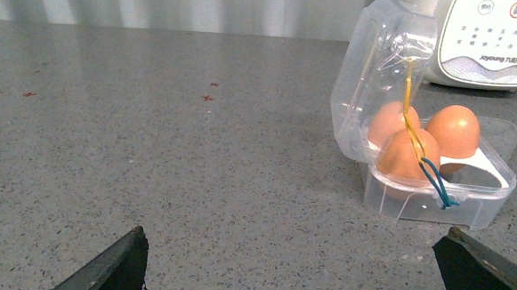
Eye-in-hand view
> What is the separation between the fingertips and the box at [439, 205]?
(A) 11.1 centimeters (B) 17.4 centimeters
B
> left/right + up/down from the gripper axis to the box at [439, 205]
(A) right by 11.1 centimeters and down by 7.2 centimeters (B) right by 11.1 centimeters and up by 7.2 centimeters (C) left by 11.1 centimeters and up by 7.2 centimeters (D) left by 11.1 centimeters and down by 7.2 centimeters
A
